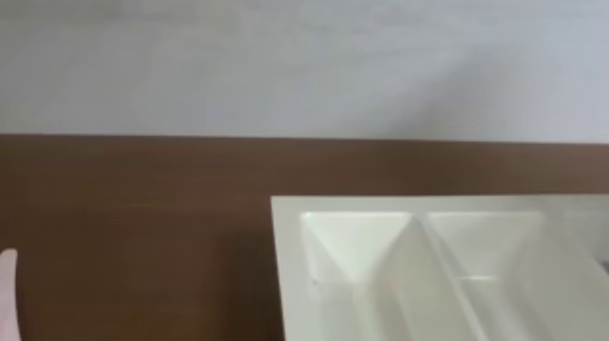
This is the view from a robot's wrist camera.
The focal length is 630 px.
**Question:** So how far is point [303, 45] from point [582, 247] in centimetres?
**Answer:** 30.6

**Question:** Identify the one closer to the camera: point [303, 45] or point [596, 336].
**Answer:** point [596, 336]

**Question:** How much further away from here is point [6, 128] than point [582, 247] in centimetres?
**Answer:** 21.8

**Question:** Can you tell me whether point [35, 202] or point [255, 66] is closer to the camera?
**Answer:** point [35, 202]

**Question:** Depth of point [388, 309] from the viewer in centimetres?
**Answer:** 39.9

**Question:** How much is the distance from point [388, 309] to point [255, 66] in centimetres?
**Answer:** 28.7

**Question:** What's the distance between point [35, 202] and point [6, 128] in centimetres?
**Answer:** 15.6

